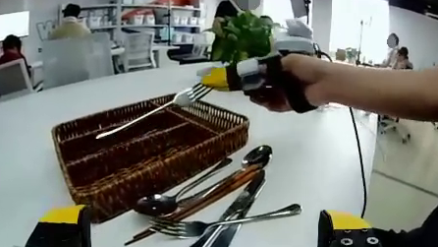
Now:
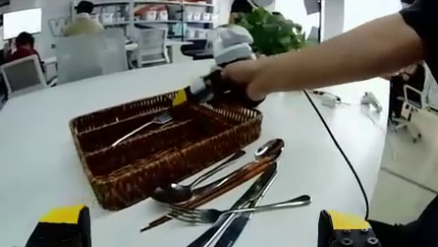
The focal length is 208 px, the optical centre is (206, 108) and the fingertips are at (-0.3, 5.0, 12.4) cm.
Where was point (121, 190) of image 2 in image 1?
[103, 202]
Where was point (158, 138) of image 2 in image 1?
[141, 146]
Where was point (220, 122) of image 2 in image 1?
[205, 129]
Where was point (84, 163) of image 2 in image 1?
[66, 174]
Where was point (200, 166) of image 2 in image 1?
[185, 176]
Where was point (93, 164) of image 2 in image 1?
[75, 175]
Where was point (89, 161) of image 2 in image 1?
[71, 171]
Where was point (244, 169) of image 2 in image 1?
[231, 178]
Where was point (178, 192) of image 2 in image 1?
[162, 203]
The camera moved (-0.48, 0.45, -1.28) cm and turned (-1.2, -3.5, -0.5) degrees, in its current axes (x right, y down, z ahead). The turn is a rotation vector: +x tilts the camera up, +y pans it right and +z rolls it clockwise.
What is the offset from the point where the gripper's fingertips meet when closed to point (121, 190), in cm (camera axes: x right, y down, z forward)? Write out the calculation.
Same point in image 1: (103, 202)
Lens distortion: too large to triangulate
Estimated depth ≈ 22.6 cm
Right of the camera ≈ -10.5 cm
Down from the camera ≈ 10.0 cm
From the fingertips = (right, down, depth) - fingertips = (-10.5, 10.0, 22.6) - (-0.3, 5.0, 12.4) = (-10.2, 5.0, 10.2) cm
Between the fingers? no
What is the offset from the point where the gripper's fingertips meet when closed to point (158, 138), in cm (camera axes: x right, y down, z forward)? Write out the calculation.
Same point in image 1: (141, 146)
Lens distortion: small
With the camera's turn undone = (141, 146) rotated by (1.2, 3.5, 0.5) degrees = (155, 140)
Parallax in x = 155 - 158 = -3 px, too small to triangulate
Estimated depth ≈ 34.8 cm
Right of the camera ≈ -8.3 cm
Down from the camera ≈ 5.1 cm
From the fingertips = (right, down, depth) - fingertips = (-8.3, 5.1, 34.8) - (-0.3, 5.0, 12.4) = (-8.0, 0.1, 22.4) cm
Between the fingers? no
